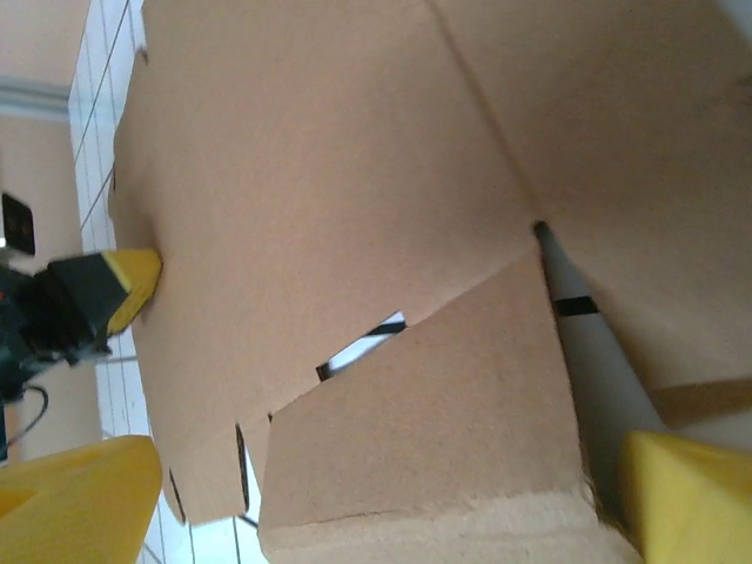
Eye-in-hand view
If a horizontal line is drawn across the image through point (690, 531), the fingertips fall above it.
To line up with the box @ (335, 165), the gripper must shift left.
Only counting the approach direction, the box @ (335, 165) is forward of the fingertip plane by 10.7 centimeters.
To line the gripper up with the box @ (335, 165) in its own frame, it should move 1.7 centimeters left and 3.6 centimeters up.
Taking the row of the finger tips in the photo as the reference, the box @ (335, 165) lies above it.
